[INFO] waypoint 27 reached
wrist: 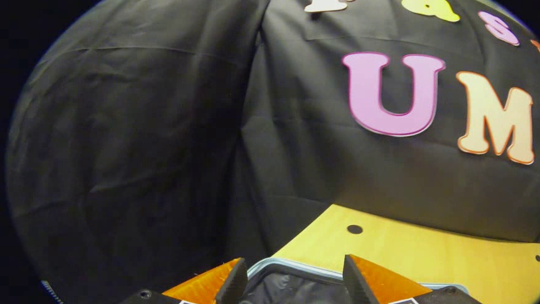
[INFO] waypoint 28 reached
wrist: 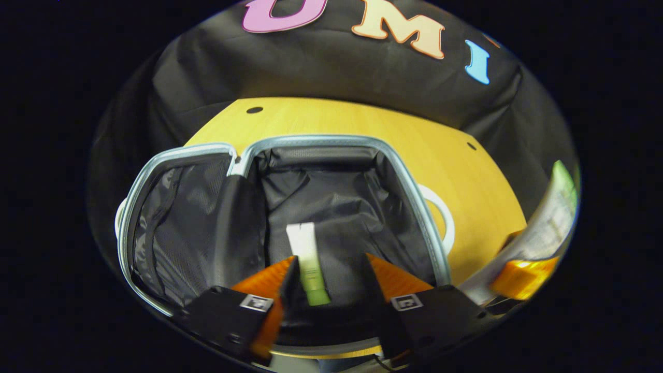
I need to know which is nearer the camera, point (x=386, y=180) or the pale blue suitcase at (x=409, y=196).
The pale blue suitcase at (x=409, y=196).
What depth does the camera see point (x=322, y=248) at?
19.9cm.
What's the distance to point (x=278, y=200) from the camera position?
23.2cm.
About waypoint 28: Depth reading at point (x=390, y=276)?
9.6cm.
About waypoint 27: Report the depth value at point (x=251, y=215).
86.0cm.
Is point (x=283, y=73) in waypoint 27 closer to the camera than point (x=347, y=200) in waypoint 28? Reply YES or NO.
NO.
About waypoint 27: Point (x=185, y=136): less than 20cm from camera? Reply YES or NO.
NO.
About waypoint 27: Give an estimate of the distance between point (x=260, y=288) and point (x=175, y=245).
42.4cm.
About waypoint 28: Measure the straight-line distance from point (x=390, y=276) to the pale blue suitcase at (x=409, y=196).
13.4cm.
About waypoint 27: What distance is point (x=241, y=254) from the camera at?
83.3cm.
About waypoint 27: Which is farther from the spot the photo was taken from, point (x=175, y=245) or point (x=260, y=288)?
Point (x=175, y=245).
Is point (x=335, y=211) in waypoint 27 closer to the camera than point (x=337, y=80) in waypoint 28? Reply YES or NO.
NO.
